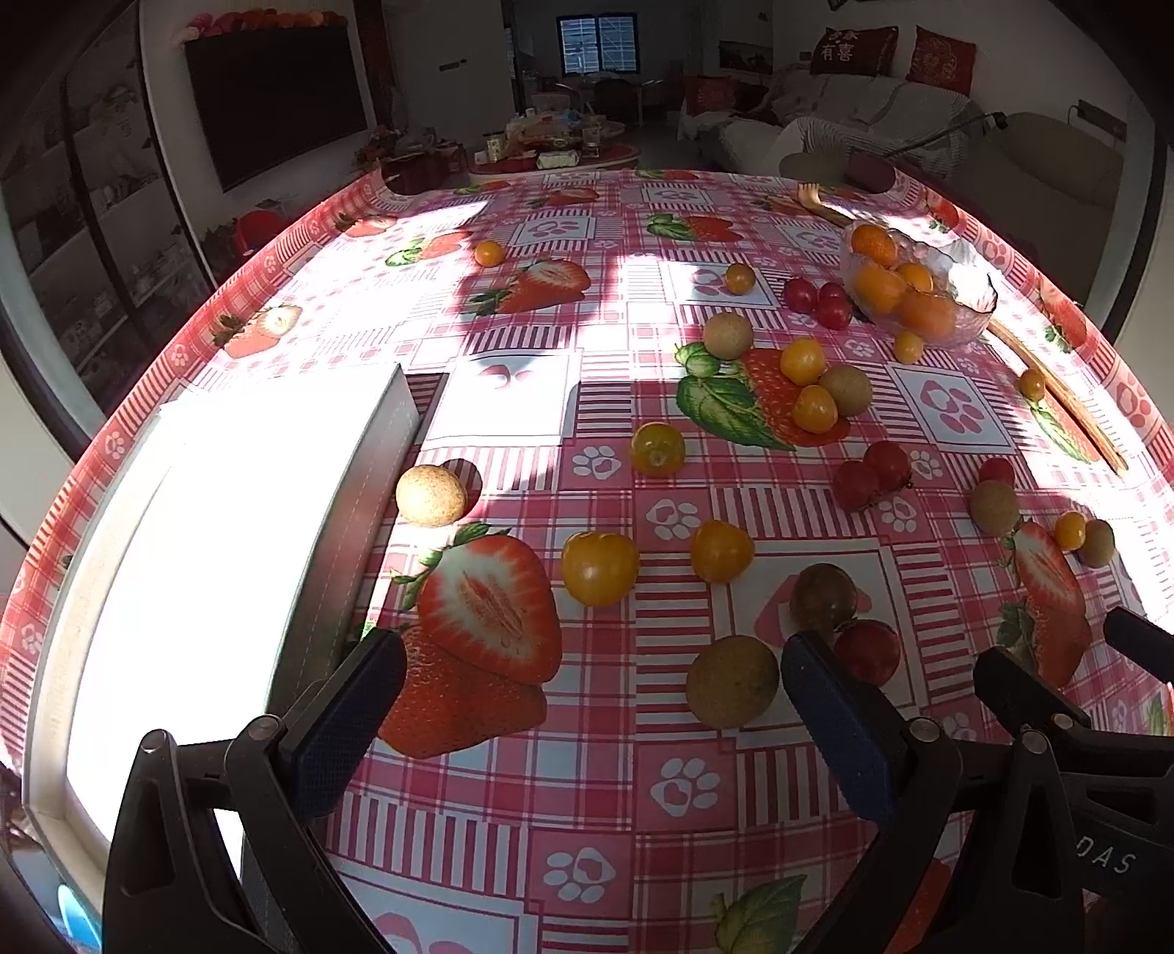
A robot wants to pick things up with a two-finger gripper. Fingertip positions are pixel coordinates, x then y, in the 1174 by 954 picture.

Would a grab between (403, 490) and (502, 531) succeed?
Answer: No

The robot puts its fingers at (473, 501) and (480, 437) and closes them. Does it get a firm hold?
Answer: No

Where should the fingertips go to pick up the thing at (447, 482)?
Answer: [[449, 462], [449, 567]]

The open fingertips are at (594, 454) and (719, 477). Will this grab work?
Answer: Yes

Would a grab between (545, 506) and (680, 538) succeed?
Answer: No

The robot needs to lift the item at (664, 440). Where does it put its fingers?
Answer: [[604, 458], [710, 465]]

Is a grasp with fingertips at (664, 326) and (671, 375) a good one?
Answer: No

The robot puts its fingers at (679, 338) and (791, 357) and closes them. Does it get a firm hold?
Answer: No

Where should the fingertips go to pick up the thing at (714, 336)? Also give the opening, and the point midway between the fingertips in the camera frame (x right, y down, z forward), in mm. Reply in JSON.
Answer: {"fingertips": [[705, 317], [746, 385]], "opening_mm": 63, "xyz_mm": [69, -80, 218]}

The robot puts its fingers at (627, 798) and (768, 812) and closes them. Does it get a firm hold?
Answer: No

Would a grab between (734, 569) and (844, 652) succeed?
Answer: No

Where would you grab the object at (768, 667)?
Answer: [[666, 643], [783, 739]]

